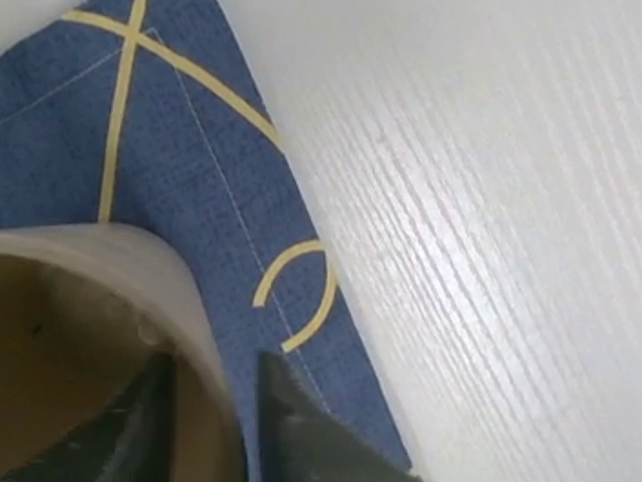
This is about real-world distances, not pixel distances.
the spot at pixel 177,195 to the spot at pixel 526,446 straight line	153 millimeters
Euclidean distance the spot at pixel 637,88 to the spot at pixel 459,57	61 millimeters
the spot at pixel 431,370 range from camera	254 millimeters
